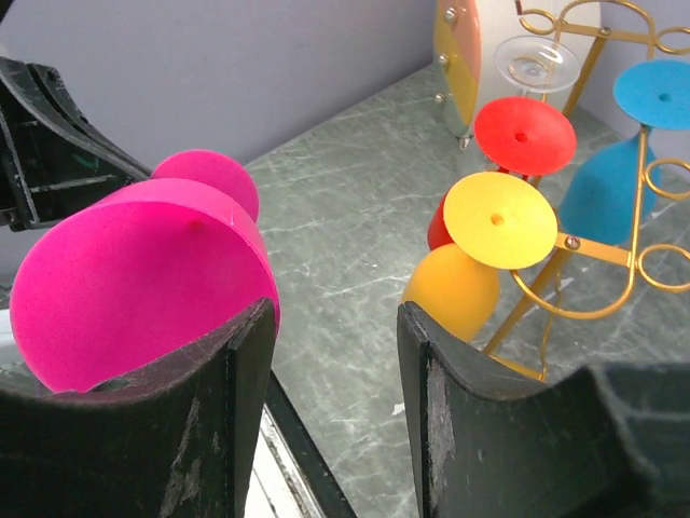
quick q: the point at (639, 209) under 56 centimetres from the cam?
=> Yes.
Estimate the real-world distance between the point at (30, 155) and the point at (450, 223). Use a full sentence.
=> The real-world distance between the point at (30, 155) and the point at (450, 223) is approximately 25.9 centimetres.
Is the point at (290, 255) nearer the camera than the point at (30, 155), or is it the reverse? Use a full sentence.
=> Of the point at (290, 255) and the point at (30, 155), the camera is closer to the point at (30, 155).
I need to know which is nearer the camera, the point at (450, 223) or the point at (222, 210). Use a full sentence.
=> Looking at the point at (450, 223) and the point at (222, 210), what sits nearer the lens is the point at (222, 210).
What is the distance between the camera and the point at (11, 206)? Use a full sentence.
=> Seen from the camera, the point at (11, 206) lies at a depth of 25.2 centimetres.
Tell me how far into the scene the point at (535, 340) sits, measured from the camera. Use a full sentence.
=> Relative to the camera, the point at (535, 340) sits at a depth of 57.5 centimetres.
